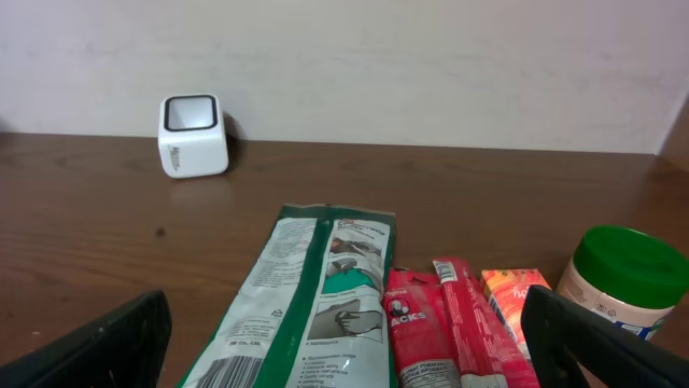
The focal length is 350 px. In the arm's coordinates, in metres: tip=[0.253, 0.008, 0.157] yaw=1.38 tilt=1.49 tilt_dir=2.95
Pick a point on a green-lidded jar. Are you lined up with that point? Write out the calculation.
Green-lidded jar: at (626, 278)
Where the gripper would land if lowered straight down: below the picture
Offset right in the picture ≈ 0.196 m
Offset up in the picture ≈ 0.116 m
Picture right, in the arm's axes = (cos(yaw), sin(yaw)) = (cos(1.38), sin(1.38)) = (0.190, 0.982)
Picture up, in the arm's axes = (-sin(yaw), cos(yaw)) = (-0.982, 0.190)
Move = offset right × picture right + offset up × picture up = 0.196 × (0.190, 0.982) + 0.116 × (-0.982, 0.190) = (-0.077, 0.215) m
Target = tip + move = (0.253, 0.008) + (-0.077, 0.215) = (0.176, 0.223) m
Length of the move = √((-0.077)² + 0.215²) = 0.228 m
Lined up (within 0.02 m)? 0.228 ≥ 0.02, so no
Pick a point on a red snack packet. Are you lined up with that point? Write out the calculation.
Red snack packet: at (412, 300)
Where the gripper would land if lowered straight down: below the picture
Offset right in the picture ≈ 0.057 m
Offset up in the picture ≈ 0.138 m
Picture right, in the arm's axes = (cos(yaw), sin(yaw)) = (cos(1.38), sin(1.38)) = (0.190, 0.982)
Picture up, in the arm's axes = (-sin(yaw), cos(yaw)) = (-0.982, 0.190)
Move = offset right × picture right + offset up × picture up = 0.057 × (0.190, 0.982) + 0.138 × (-0.982, 0.190) = (-0.125, 0.082) m
Target = tip + move = (0.253, 0.008) + (-0.125, 0.082) = (0.128, 0.090) m
Length of the move = √((-0.125)² + 0.082²) = 0.149 m
Lined up (within 0.02 m)? 0.149 ≥ 0.02, so no
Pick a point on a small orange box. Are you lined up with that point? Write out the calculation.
Small orange box: at (506, 283)
Where the gripper would land if lowered straight down: below the picture
Offset right in the picture ≈ 0.141 m
Offset up in the picture ≈ 0.160 m
Picture right, in the arm's axes = (cos(yaw), sin(yaw)) = (cos(1.38), sin(1.38)) = (0.190, 0.982)
Picture up, in the arm's axes = (-sin(yaw), cos(yaw)) = (-0.982, 0.190)
Move = offset right × picture right + offset up × picture up = 0.141 × (0.190, 0.982) + 0.160 × (-0.982, 0.190) = (-0.130, 0.169) m
Target = tip + move = (0.253, 0.008) + (-0.130, 0.169) = (0.123, 0.177) m
Length of the move = √((-0.130)² + 0.169²) = 0.213 m
Lined up (within 0.02 m)? 0.213 ≥ 0.02, so no
